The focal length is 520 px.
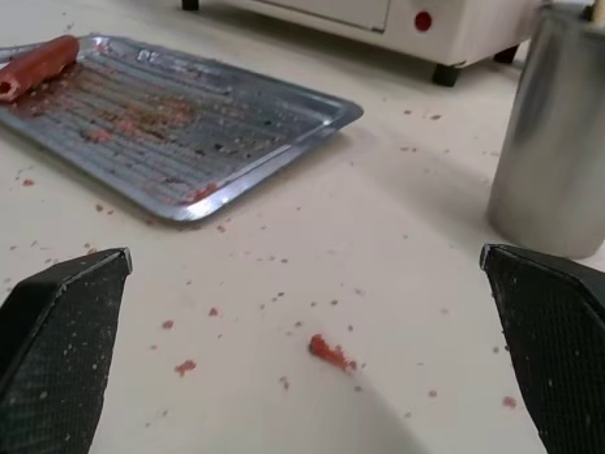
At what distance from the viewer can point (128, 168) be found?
0.241m

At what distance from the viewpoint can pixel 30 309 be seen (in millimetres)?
68

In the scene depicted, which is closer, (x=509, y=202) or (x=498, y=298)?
(x=498, y=298)

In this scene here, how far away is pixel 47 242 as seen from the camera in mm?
188

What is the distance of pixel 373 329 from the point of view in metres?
0.163

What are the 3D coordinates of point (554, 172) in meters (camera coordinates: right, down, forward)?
(0.095, -0.020, 0.196)

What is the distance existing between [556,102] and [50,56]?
288mm

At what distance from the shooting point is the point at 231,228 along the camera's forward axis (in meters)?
0.208

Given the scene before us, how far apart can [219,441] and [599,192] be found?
0.528ft

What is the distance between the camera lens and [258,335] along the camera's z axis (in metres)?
0.156

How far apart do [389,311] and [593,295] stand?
10.1cm

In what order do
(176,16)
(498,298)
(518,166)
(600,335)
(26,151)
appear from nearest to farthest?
(600,335)
(498,298)
(518,166)
(26,151)
(176,16)

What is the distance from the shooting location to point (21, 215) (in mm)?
203

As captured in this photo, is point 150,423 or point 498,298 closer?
point 498,298

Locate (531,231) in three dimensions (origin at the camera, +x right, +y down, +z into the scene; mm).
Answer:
(93, 2, 212)

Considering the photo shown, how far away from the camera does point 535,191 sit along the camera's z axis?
0.205m

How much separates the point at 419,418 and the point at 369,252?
0.263ft

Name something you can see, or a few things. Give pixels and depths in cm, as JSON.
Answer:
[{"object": "cup", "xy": [583, 131], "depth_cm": 18.4}, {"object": "sausage", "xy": [34, 67], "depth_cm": 30.2}]
